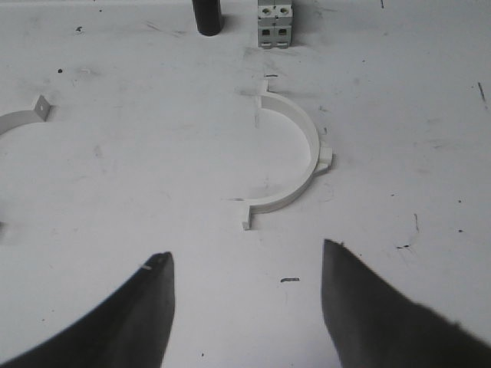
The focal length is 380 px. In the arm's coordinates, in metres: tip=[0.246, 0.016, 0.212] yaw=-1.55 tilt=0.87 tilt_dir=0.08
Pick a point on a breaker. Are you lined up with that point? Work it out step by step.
Breaker: at (275, 13)
Going straight down, the gripper lands at: (270, 343)
Gap right in the image: about 0.020 m
Gap up in the image: about 0.304 m
Image right, in the arm's axes = (cos(yaw), sin(yaw)) = (cos(-1.55), sin(-1.55)) = (0.021, -1.000)
Image up, in the arm's axes = (-sin(yaw), cos(yaw)) = (1.000, 0.021)
Move = gap right * image right + gap up * image up = 0.020 * (0.021, -1.000) + 0.304 * (1.000, 0.021) = (0.304, -0.014) m
Target = tip + move = (0.246, 0.016) + (0.304, -0.014) = (0.550, 0.002) m
Distance to move = sqrt(0.304^2 + (-0.014)^2) = 0.304 m
Lined up (within 0.02 m)? 0.304 >= 0.02, so no
